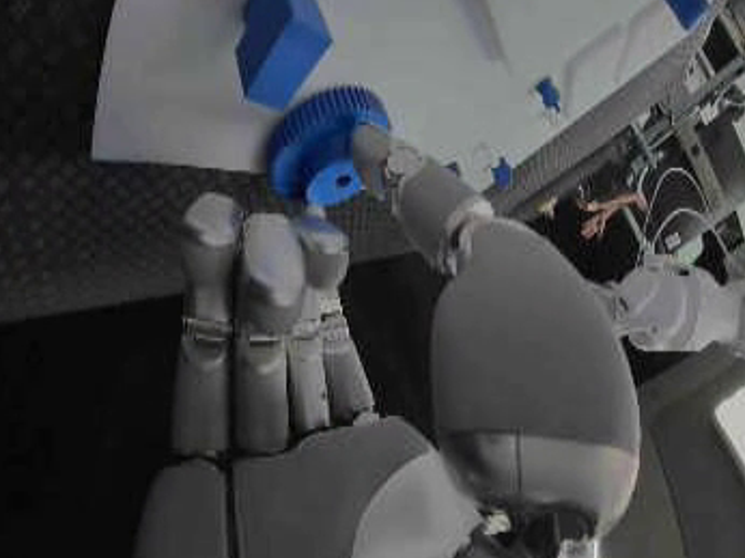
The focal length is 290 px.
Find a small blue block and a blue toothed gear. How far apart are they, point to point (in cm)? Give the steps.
Small blue block: pixel (285, 37), depth ≈ 5.3 cm
Blue toothed gear: pixel (311, 151), depth ≈ 11.5 cm
Offset across the image ≈ 0.9 cm
Depth offset = 11.5 − 5.3 = 6.2 cm
Total distance = √(offset across the image² + depth offset²) = √(0.9² + 6.2²) = 6.3 cm
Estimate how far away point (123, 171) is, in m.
0.09
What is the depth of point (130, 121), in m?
0.07
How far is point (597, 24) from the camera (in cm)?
13.5
